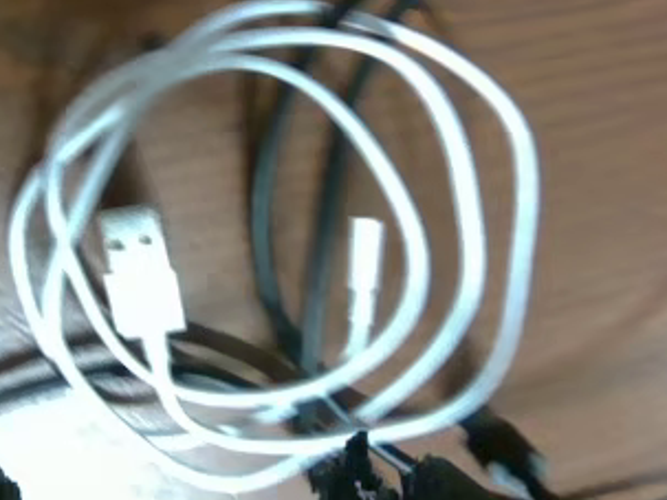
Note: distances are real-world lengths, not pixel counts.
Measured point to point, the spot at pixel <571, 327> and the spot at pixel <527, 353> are 1.7 centimeters apart.
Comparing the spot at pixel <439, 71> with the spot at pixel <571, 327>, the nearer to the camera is the spot at pixel <439, 71>.
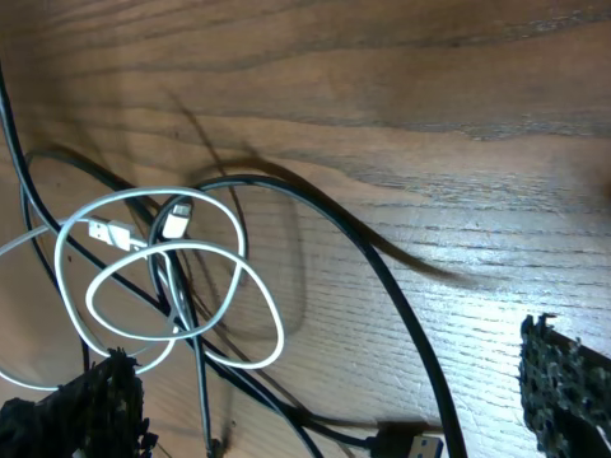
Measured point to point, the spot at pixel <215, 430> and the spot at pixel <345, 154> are 22.3 centimeters apart.
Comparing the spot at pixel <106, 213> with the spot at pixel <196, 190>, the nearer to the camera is the spot at pixel <196, 190>.
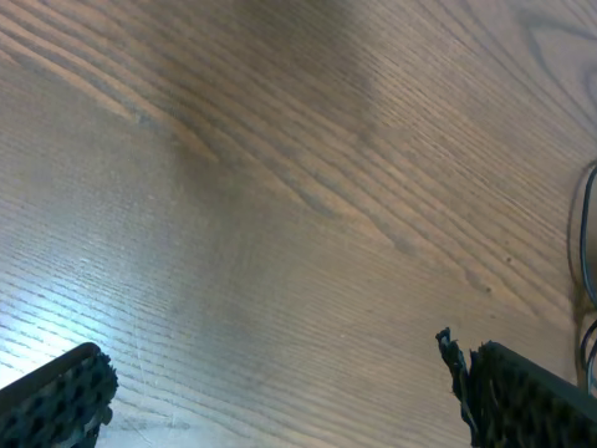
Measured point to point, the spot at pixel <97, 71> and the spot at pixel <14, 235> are 11.6 centimeters apart.
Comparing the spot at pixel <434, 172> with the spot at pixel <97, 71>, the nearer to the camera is the spot at pixel <97, 71>.
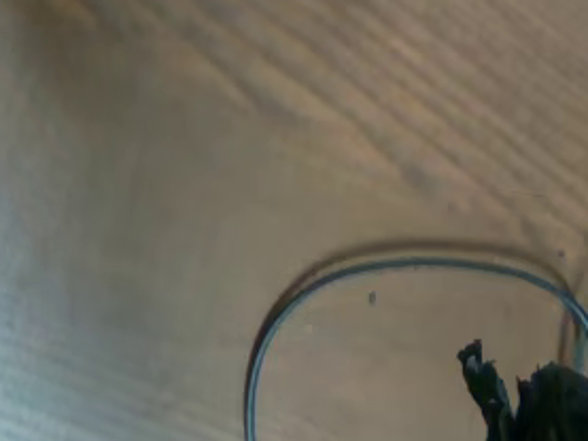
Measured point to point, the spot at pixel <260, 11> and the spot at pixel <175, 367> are 16.2 centimeters apart.
